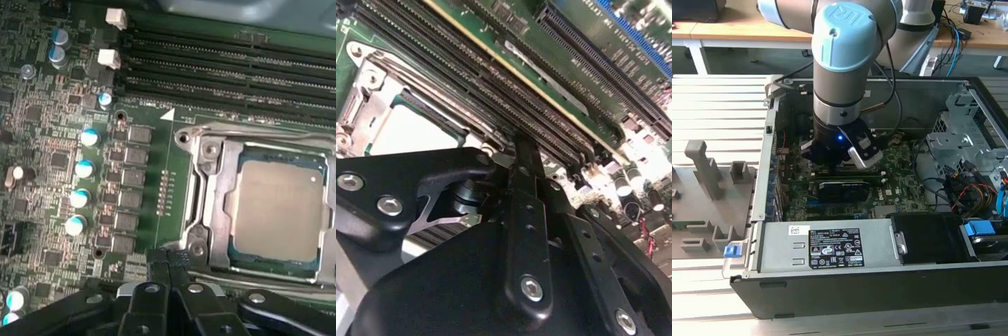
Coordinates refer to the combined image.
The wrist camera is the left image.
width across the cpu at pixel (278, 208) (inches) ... 1.8
